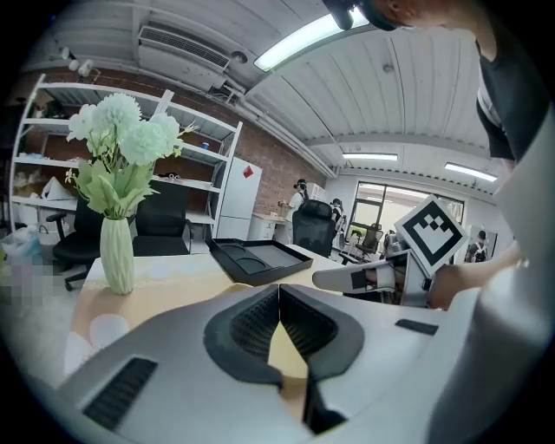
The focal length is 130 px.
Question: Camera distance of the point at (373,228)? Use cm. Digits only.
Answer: 318

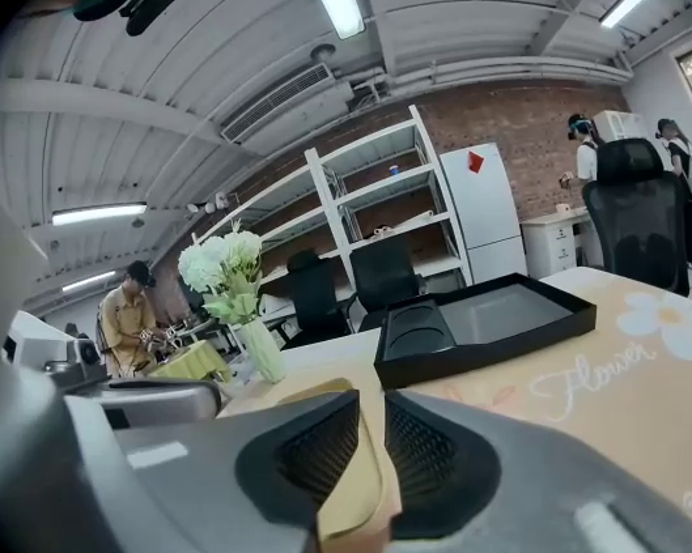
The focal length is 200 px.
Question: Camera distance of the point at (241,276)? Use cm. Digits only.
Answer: 32

